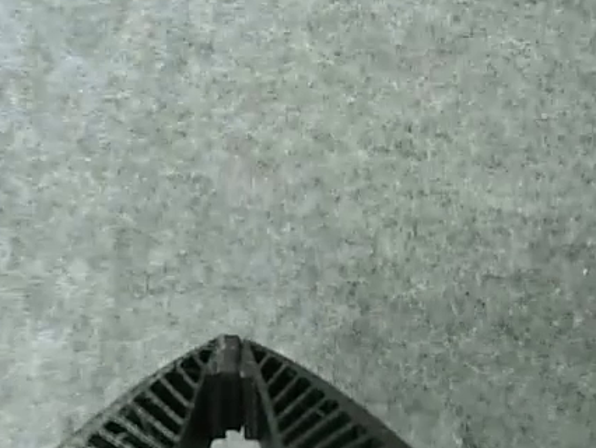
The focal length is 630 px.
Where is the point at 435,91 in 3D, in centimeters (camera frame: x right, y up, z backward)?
(3.8, 3.7, -18.1)

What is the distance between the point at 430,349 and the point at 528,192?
49 millimetres

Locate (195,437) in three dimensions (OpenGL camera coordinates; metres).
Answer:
(-0.017, -0.036, -0.104)

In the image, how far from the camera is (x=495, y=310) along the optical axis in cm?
16.7

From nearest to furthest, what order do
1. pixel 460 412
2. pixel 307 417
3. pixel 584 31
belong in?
1. pixel 307 417
2. pixel 460 412
3. pixel 584 31

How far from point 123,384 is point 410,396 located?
76 millimetres

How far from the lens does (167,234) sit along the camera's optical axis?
17.7 cm

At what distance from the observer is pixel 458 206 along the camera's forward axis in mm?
173

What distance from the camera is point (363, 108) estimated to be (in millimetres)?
181

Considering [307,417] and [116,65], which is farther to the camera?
[116,65]

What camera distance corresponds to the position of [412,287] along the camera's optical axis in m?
0.17

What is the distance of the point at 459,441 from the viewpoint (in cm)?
16.0

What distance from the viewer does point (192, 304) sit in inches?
6.76

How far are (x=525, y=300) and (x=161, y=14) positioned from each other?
0.13 metres

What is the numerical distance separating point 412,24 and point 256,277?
0.279ft

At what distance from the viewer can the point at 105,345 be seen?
0.560 ft

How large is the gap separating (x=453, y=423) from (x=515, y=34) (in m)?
0.11

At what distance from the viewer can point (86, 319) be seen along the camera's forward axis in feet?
0.57

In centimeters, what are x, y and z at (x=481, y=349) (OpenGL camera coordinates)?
(4.7, -3.2, -16.5)

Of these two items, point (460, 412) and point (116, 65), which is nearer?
point (460, 412)

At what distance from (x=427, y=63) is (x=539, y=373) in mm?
89

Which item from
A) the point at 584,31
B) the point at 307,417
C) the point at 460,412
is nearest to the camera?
the point at 307,417
